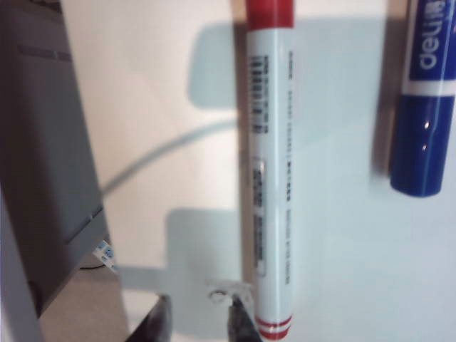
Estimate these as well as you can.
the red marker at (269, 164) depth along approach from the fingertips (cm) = 3.1
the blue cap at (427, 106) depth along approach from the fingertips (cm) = 3.4
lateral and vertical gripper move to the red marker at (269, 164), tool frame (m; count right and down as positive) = 0.021, -0.027
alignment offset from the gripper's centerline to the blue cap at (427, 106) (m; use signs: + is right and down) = 0.068, -0.046
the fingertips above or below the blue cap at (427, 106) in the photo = below
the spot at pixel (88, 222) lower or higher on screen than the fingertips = higher
